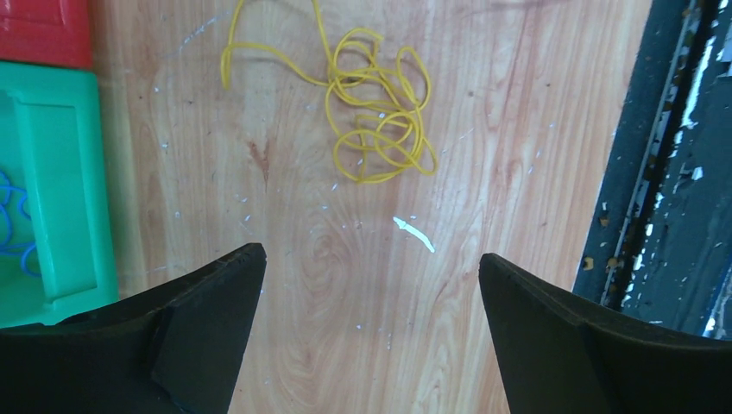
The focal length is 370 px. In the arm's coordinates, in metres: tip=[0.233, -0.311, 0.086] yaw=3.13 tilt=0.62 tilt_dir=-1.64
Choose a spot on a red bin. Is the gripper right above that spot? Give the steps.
Red bin: pixel (44, 25)
Going straight down, the gripper lands at: (368, 210)
Error right in the image ≈ -0.132 m
Error up in the image ≈ 0.088 m
Image right, in the arm's axes = (cos(yaw), sin(yaw)) = (cos(3.13), sin(3.13)) = (-1.000, 0.012)
Image up, in the arm's axes = (-sin(yaw), cos(yaw)) = (-0.012, -1.000)
Move = error right × image right + error up × image up = -0.132 × (-1.000, 0.012) + 0.088 × (-0.012, -1.000) = (0.131, -0.090) m
Goal = tip + move = (0.233, -0.311) + (0.131, -0.090) = (0.364, -0.401) m
Length of the move = √(0.131² + (-0.090)²) = 0.159 m
Lined up (within 0.02 m)? 0.159 ≥ 0.02, so no
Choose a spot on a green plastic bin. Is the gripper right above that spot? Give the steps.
Green plastic bin: pixel (52, 155)
Going straight down, the gripper lands at: (368, 210)
Error right in the image ≈ -0.140 m
Error up in the image ≈ 0.036 m
Image right, in the arm's axes = (cos(yaw), sin(yaw)) = (cos(3.13), sin(3.13)) = (-1.000, 0.012)
Image up, in the arm's axes = (-sin(yaw), cos(yaw)) = (-0.012, -1.000)
Move = error right × image right + error up × image up = -0.140 × (-1.000, 0.012) + 0.036 × (-0.012, -1.000) = (0.140, -0.038) m
Goal = tip + move = (0.233, -0.311) + (0.140, -0.038) = (0.373, -0.349) m
Length of the move = √(0.140² + (-0.038)²) = 0.145 m
Lined up (within 0.02 m)? 0.145 ≥ 0.02, so no
